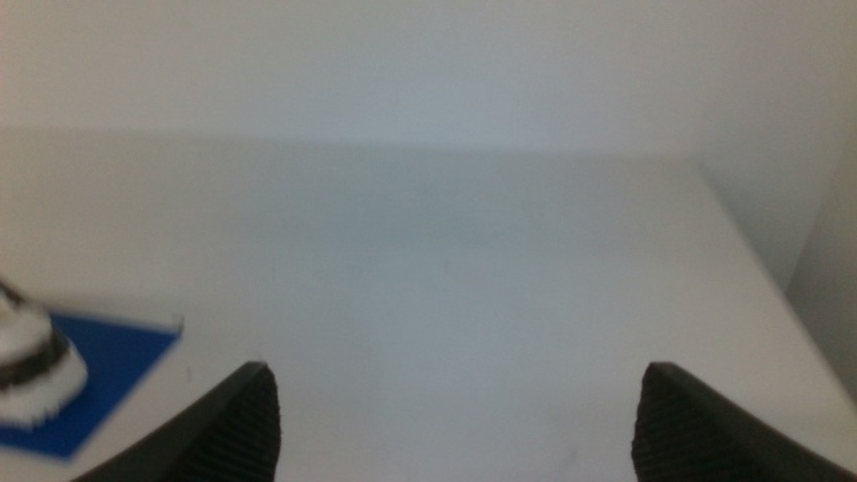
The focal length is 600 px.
### What is the forward (approach-axis) distance from the jaw tips to the shoe located at [24, 351]?
about 0.168 m

### Please report the left/right offset of the shoe located at [24, 351] from the gripper.
left: 0.212 m

